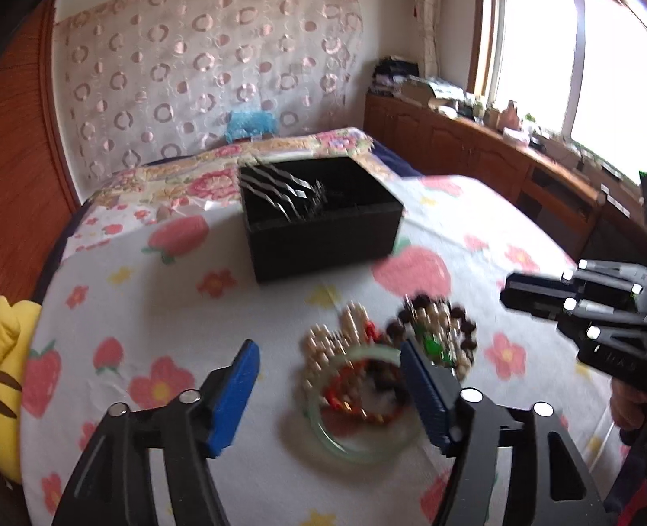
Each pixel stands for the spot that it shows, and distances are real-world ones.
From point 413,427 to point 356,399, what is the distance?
0.041m

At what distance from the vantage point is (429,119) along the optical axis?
1.452 meters

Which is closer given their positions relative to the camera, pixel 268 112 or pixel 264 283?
pixel 264 283

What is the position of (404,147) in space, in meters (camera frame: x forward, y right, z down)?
(1.761, 0.587, -0.853)

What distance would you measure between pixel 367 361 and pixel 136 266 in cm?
24.3

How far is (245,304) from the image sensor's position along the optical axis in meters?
0.202

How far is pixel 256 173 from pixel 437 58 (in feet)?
7.190

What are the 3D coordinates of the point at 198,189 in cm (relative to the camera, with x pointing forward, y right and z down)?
(94.4, -49.3, -29.4)

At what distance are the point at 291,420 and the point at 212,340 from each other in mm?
81

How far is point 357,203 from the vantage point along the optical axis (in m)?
0.279

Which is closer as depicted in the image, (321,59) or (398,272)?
(398,272)

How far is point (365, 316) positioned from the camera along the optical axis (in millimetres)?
194

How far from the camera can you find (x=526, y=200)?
1065 millimetres

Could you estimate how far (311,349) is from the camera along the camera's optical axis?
0.170m

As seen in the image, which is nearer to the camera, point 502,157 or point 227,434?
point 227,434

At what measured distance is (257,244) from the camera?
18.8 cm

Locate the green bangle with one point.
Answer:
(362, 419)

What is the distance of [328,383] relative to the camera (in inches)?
5.81
